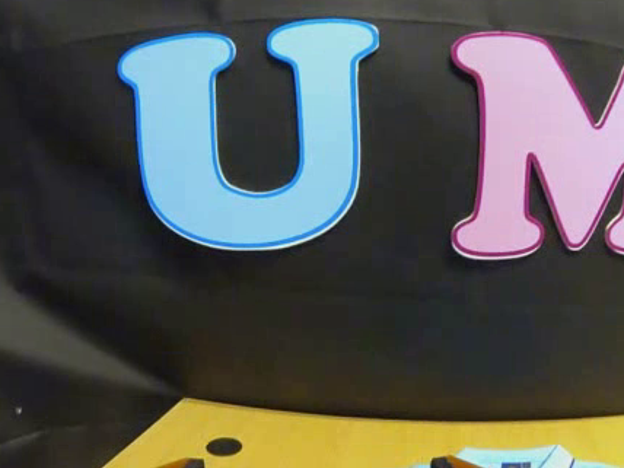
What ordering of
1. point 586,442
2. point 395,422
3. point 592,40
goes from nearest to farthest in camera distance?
point 592,40
point 586,442
point 395,422

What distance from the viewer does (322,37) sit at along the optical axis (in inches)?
20.62

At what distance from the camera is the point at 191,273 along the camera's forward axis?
623 mm

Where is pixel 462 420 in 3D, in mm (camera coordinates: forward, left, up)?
(642, -228, -322)

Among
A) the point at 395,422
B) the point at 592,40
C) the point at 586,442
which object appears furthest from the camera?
the point at 395,422

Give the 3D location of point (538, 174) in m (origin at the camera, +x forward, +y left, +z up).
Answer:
(0.510, -0.267, 0.083)

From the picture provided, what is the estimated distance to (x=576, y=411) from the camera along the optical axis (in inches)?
23.21

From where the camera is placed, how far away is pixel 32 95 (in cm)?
60.4

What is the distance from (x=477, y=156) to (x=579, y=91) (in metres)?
0.165

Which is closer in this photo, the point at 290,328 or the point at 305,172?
the point at 305,172

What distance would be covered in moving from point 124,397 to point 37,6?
2.468 feet

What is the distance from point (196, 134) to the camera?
571mm

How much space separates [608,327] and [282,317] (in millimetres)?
452

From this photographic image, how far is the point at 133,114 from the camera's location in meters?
0.581

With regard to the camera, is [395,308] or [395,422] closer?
[395,308]

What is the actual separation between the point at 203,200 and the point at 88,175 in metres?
0.190

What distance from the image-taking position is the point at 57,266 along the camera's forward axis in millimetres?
651

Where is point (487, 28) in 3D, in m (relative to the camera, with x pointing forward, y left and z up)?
(0.489, -0.206, 0.284)

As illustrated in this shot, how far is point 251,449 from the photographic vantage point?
599 millimetres

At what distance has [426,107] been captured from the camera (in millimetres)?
521

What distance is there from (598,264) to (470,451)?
1.101ft

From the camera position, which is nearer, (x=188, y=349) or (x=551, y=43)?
(x=551, y=43)

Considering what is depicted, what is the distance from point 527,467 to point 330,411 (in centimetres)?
31.6
